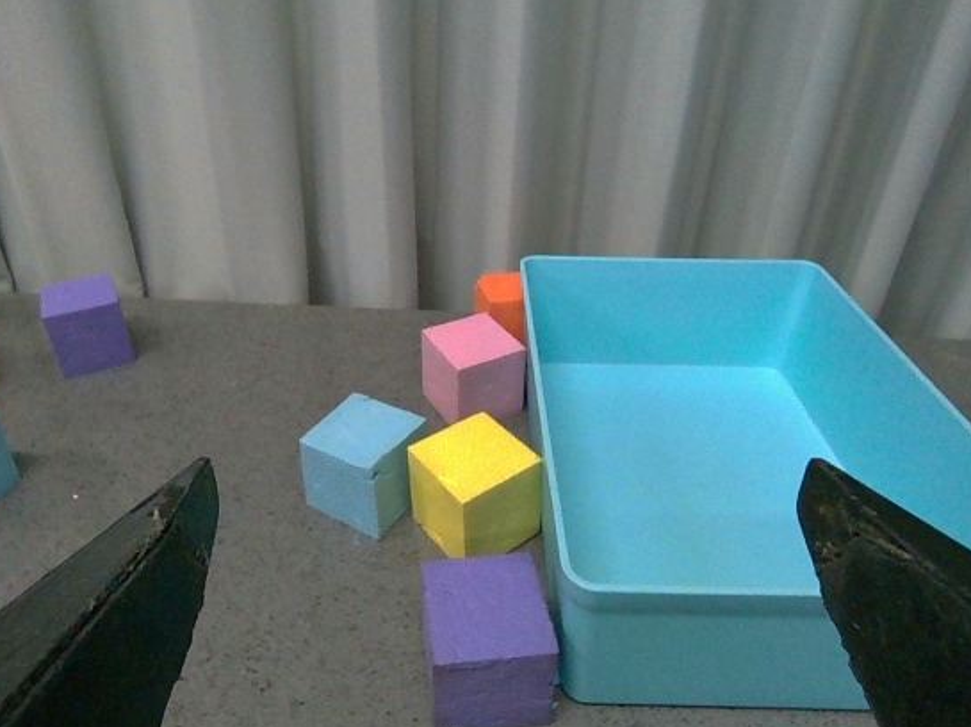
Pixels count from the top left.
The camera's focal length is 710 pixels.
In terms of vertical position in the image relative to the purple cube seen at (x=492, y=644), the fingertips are further up.
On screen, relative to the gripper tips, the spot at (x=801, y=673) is lower.
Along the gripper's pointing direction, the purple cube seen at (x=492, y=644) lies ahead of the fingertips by 127 millimeters.
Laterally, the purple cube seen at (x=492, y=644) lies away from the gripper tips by 17 millimeters right.
